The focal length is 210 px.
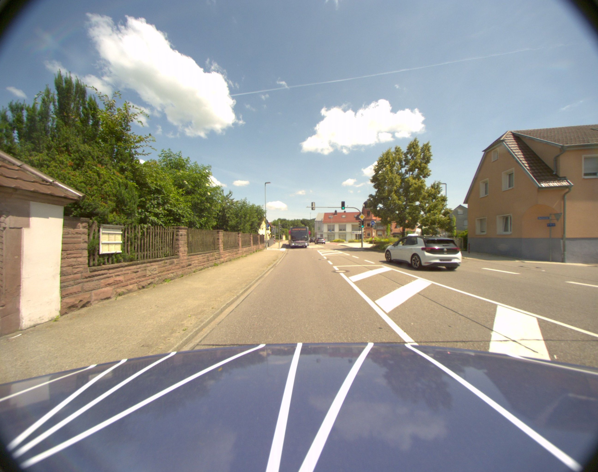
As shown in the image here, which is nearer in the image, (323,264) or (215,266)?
(215,266)

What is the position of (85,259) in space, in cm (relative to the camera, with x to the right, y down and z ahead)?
(-458, 45, 449)

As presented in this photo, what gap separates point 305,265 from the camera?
12.2 meters

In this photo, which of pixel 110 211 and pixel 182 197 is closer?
pixel 110 211

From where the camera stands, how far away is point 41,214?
3.58m

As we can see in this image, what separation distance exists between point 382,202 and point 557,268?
1453 cm

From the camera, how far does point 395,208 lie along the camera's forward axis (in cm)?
1987

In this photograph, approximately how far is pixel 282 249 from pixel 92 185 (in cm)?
2263

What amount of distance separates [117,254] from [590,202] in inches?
916

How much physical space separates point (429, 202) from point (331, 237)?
151ft

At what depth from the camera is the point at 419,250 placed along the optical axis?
9.20m

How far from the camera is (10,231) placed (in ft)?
10.5

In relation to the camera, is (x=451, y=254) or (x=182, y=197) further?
(x=182, y=197)

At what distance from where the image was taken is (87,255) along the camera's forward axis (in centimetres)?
443

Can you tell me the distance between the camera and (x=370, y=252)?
2074 centimetres

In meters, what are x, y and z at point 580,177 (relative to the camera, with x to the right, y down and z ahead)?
(16.82, -3.68, 12.62)

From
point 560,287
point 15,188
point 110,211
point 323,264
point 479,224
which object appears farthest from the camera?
point 479,224

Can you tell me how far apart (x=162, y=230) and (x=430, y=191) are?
19.9 metres

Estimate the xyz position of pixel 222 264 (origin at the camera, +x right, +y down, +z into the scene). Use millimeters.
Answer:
(-4222, 1400, 11424)

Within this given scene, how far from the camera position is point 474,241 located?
63.9 feet

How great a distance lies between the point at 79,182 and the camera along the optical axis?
4.57m

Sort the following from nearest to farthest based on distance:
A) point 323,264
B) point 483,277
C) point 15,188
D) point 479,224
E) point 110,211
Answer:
point 15,188
point 110,211
point 483,277
point 323,264
point 479,224

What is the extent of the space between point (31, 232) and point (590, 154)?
2410 centimetres
